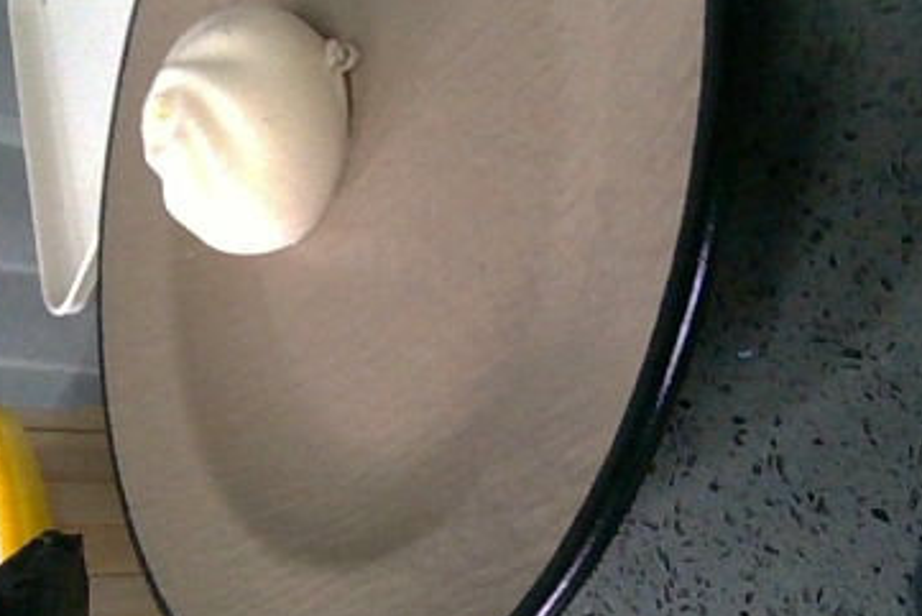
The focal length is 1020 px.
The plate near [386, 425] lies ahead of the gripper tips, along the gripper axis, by 10.2 centimetres.
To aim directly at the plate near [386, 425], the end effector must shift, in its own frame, down.
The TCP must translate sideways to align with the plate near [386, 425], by 0.9 centimetres left.
